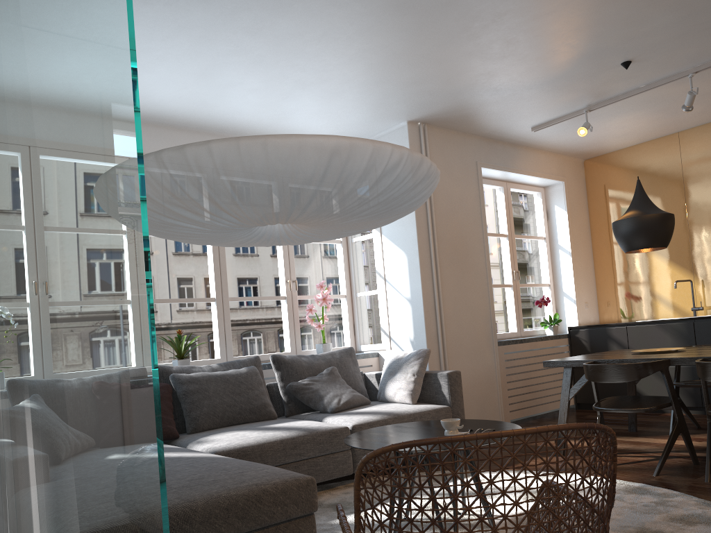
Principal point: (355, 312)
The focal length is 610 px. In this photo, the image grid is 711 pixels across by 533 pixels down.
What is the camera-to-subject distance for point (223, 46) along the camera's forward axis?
3.73 m

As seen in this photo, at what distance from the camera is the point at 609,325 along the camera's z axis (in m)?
6.21

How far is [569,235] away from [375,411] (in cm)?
367

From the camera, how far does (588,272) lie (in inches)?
275

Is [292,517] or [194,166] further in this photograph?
[292,517]

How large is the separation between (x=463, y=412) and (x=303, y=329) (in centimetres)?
4976

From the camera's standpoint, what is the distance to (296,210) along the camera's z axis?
92.1 inches

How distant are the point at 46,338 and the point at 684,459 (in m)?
3.98

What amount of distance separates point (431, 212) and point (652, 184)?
276 cm

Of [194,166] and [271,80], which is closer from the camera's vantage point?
[194,166]

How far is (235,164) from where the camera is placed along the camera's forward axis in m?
2.04

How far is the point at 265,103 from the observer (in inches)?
184

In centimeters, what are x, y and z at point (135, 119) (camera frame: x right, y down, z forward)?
(-30, -26, 84)

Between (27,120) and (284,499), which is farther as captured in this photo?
(284,499)

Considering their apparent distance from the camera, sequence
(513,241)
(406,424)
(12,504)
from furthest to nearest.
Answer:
(513,241)
(406,424)
(12,504)

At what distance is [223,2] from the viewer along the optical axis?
3.26 meters

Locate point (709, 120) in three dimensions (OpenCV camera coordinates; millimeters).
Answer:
(3463, -1879, 5998)

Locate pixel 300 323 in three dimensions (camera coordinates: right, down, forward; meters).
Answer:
(-4.80, 0.98, 54.09)

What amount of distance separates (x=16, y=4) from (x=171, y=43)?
2487 mm

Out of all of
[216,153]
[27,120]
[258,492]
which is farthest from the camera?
[258,492]

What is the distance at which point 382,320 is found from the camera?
5.64m

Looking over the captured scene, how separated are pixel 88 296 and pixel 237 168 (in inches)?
44.2

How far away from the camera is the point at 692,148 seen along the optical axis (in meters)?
6.20
